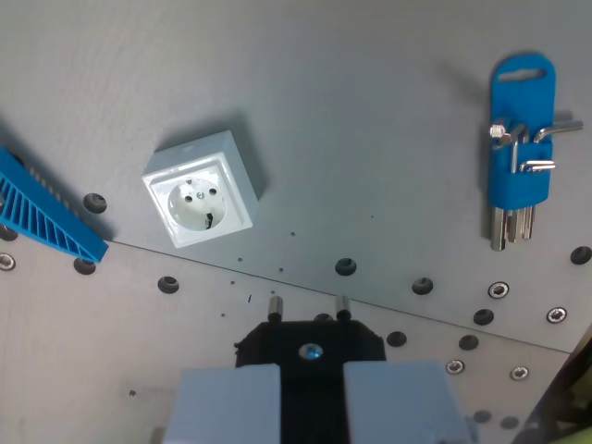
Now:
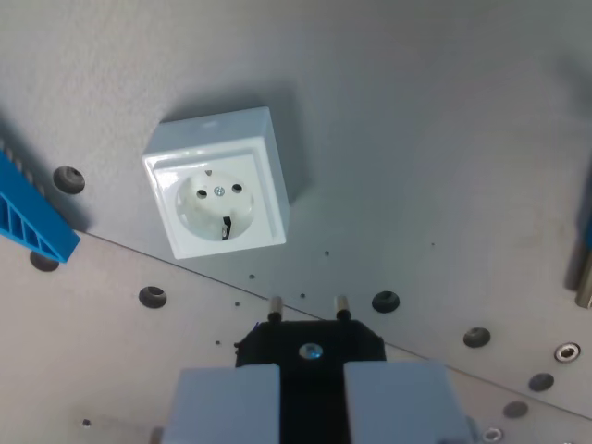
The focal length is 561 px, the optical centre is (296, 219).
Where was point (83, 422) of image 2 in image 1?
[130, 392]
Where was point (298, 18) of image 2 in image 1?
[240, 65]
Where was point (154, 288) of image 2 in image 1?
[169, 277]
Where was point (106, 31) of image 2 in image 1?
[107, 93]
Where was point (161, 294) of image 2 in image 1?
[175, 283]
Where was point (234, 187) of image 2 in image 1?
[210, 191]
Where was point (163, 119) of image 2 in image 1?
[156, 149]
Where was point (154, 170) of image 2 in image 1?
[150, 186]
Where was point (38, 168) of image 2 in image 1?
[72, 197]
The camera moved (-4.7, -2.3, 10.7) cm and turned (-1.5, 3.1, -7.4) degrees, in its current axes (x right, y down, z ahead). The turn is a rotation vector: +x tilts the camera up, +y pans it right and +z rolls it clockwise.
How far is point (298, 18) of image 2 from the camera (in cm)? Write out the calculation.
Match in image 1: (240, 65)
Lens distortion: small
With the camera's turn undone = (240, 65) rotated by (1.5, -3.1, 7.4) degrees = (230, 40)
Parallax in x = 230 - 298 = -68 px
Pixels from centre = 230 - 296 = -66 px
Depth = (focal length · move right - pixels from centre · move ahead) / parallax = (561 · (-4.7) - (-66) · 10.7) / (-68) = (-2636.7 - (-706.2)) / (-68) = -1930.5 / (-68) = 28.4 cm
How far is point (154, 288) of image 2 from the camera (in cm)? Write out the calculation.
Match in image 1: (169, 277)
Lens distortion: small
With the camera's turn undone = (169, 277) rotated by (1.5, -3.1, 7.4) degrees = (131, 244)
Parallax in y = 244 - 288 = -44 px
Pixels from centre = 244 - 219 = 25 px
Depth = (focal length · move down - pixels from centre · move ahead) / parallax = (561 · (-2.3) - 25 · 10.7) / (-44) = (-1290.3 - 267.5) / (-44) = -1557.8 / (-44) = 35.4 cm
